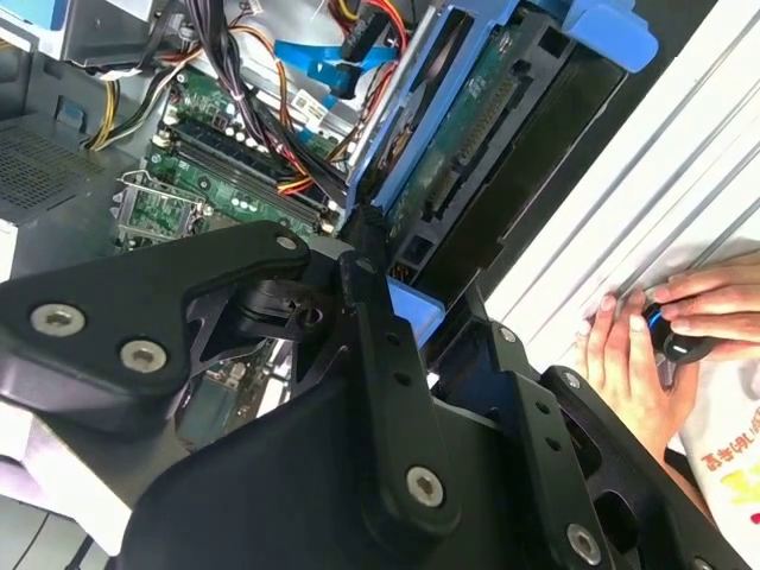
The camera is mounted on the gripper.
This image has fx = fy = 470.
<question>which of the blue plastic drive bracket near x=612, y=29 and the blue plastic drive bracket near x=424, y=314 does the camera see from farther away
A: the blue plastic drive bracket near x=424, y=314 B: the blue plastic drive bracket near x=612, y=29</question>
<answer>A</answer>
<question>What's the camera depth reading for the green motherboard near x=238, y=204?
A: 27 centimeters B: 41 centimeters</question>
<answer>B</answer>
